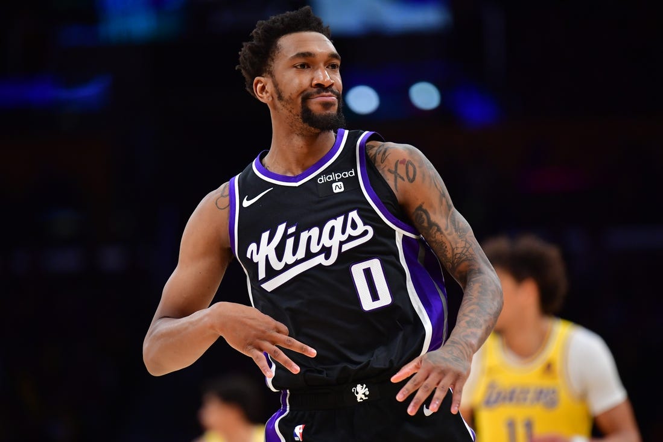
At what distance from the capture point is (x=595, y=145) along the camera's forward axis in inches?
1081

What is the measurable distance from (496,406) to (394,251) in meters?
3.86

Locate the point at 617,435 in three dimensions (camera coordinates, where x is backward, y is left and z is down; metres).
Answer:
(-9.56, -1.58, 1.19)

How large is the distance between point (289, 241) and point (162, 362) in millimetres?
666

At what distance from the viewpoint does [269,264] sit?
6.47 metres

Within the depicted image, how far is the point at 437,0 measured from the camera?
1008 inches

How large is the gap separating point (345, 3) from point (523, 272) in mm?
15266

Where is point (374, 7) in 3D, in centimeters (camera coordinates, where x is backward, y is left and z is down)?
(-2566, -63, -316)

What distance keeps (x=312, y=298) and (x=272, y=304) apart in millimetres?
247

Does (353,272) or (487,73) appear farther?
(487,73)

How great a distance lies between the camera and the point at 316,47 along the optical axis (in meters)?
6.78

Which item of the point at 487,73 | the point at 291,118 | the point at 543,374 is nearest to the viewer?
the point at 291,118

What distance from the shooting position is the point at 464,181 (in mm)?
25219

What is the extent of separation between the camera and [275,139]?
23.3 feet

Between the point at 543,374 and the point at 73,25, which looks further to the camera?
the point at 73,25

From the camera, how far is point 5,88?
2684 centimetres

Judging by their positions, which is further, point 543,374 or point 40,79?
point 40,79

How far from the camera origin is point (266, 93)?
709 centimetres

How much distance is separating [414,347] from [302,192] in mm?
859

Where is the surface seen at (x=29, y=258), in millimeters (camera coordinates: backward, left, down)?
(-26328, 4595, 569)

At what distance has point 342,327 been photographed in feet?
20.2

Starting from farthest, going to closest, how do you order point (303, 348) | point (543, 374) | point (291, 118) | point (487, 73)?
point (487, 73), point (543, 374), point (291, 118), point (303, 348)

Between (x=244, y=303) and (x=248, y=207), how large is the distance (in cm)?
1647
